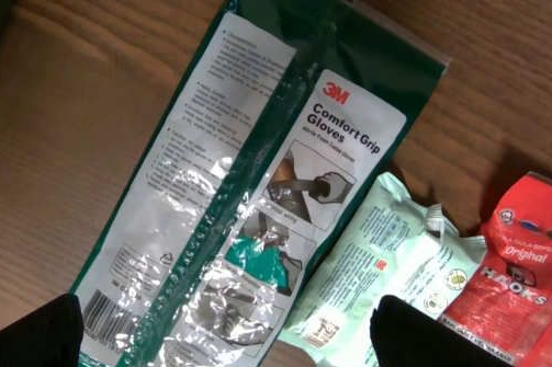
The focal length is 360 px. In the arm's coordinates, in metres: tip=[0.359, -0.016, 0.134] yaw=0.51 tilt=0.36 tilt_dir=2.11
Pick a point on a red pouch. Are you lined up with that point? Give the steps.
Red pouch: at (510, 302)
Spot straight below the gripper: (224, 222)
Offset right in the picture ≈ 0.167 m
Offset up in the picture ≈ -0.041 m
Picture right, in the arm's axes = (cos(yaw), sin(yaw)) = (cos(0.51), sin(0.51)) = (0.873, 0.488)
Picture up, in the arm's axes = (-sin(yaw), cos(yaw)) = (-0.488, 0.873)
Move = offset right × picture right + offset up × picture up = 0.167 × (0.873, 0.488) + (-0.041) × (-0.488, 0.873) = (0.166, 0.046) m
Target = tip + move = (0.359, -0.016) + (0.166, 0.046) = (0.525, 0.030) m
Length of the move = √(0.166² + 0.046²) = 0.172 m
Lined up (within 0.02 m)? 0.172 ≥ 0.02, so no
